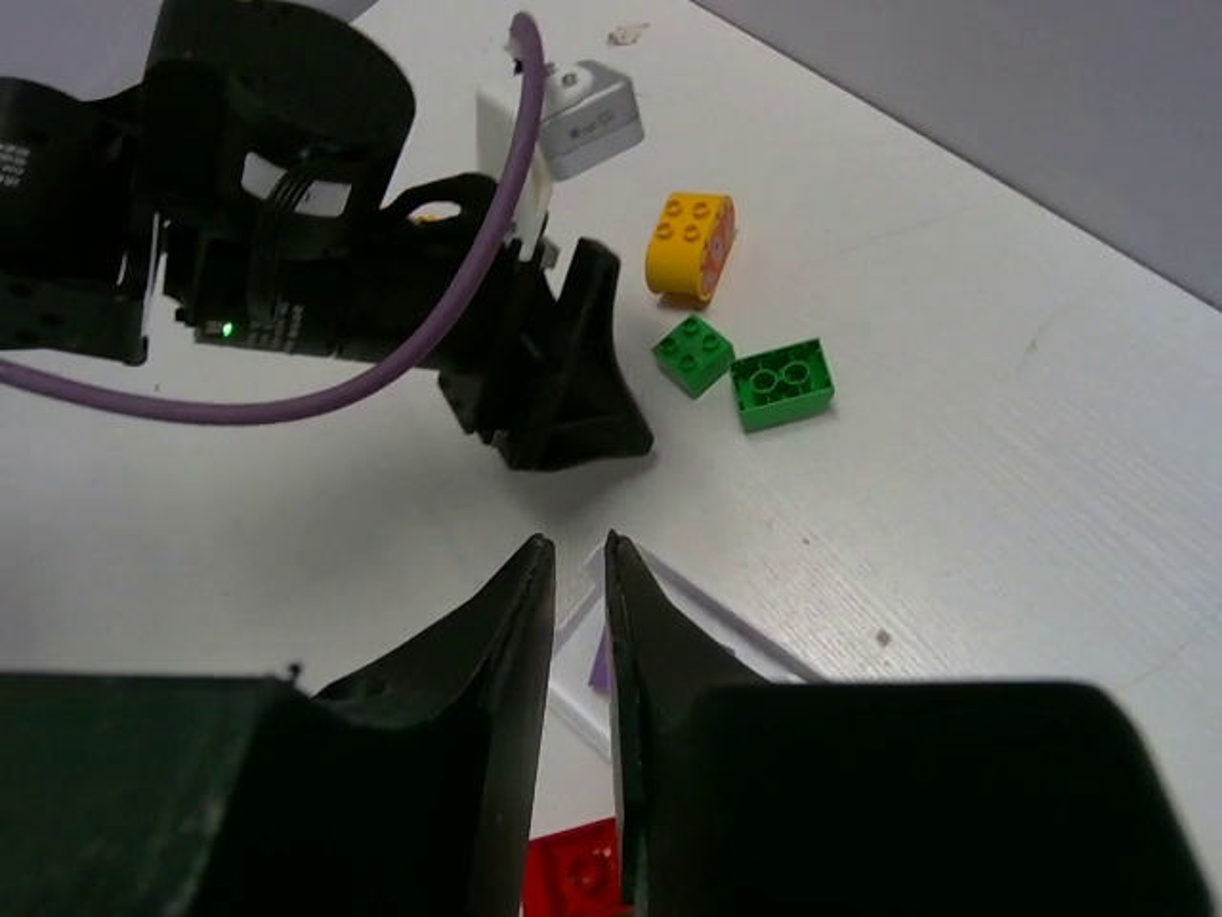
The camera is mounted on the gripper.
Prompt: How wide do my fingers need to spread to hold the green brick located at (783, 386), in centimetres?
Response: 4.8 centimetres

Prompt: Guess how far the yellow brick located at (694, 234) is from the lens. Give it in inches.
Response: 15.7 inches

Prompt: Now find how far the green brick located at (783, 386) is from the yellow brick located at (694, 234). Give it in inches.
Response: 3.8 inches

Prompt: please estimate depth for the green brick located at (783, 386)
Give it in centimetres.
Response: 37.7 centimetres

